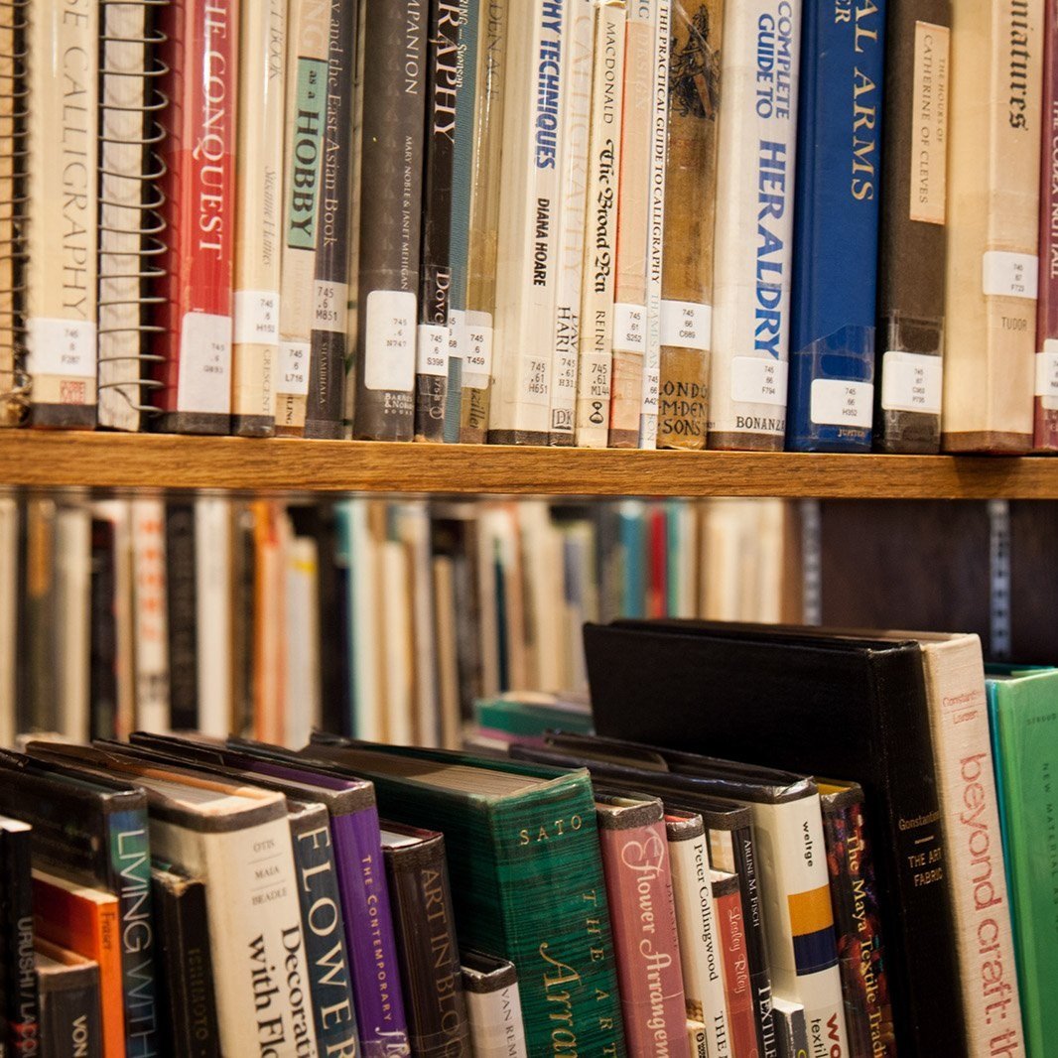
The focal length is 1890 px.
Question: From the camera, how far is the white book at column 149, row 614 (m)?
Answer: Close to 1.640 m.

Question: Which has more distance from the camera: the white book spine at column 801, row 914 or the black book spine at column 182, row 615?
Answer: The more distant is the black book spine.

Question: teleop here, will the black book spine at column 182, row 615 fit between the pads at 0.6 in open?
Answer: No.

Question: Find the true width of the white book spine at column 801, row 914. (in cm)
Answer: Something like 3.4 cm.

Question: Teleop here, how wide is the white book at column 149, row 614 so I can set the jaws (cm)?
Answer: I'd estimate 2.8 cm.

